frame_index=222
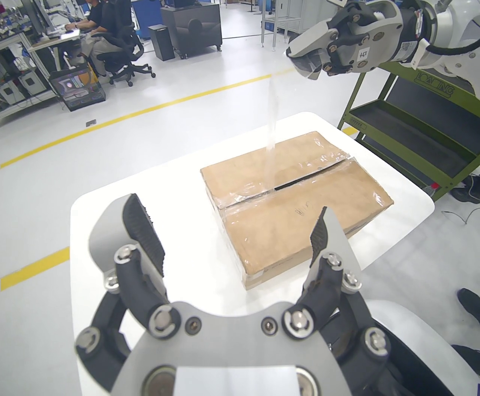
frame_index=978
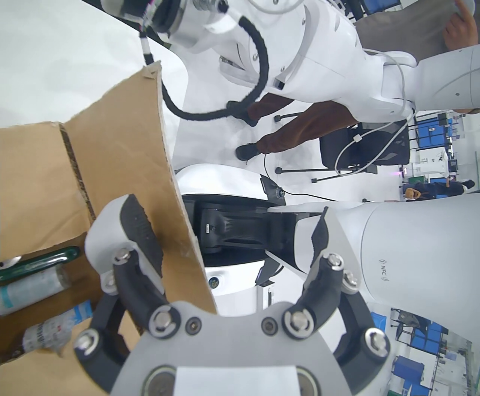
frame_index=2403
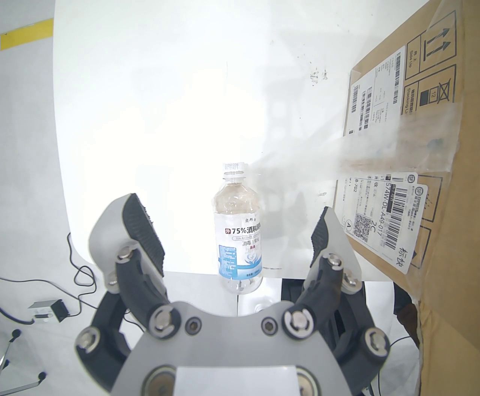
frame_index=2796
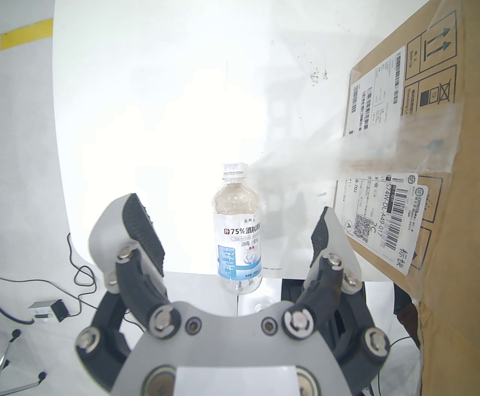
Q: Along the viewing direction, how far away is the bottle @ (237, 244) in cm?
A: 21.7 cm
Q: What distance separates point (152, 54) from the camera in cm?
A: 24.4 cm
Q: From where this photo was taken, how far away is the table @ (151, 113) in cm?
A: 26.2 cm
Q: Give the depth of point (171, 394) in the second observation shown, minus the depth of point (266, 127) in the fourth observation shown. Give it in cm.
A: -21.4 cm
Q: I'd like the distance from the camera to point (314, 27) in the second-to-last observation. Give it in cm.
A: 22.8 cm
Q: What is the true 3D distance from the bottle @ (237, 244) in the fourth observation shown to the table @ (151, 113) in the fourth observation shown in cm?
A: 22.8 cm
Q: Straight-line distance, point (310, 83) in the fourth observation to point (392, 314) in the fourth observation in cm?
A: 87.7 cm
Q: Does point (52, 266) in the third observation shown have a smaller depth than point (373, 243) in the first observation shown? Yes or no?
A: No
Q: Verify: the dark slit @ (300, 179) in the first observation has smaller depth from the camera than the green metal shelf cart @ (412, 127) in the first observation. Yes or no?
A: Yes
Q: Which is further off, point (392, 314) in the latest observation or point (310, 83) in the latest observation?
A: Point (392, 314) in the latest observation
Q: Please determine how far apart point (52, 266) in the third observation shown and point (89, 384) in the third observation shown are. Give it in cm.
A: 103.0 cm
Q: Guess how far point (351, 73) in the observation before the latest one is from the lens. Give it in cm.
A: 23.5 cm
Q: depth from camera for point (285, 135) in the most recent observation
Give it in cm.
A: 26.0 cm
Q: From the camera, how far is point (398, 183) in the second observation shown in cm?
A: 399.3 cm
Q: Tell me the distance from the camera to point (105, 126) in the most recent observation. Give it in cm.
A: 26.8 cm
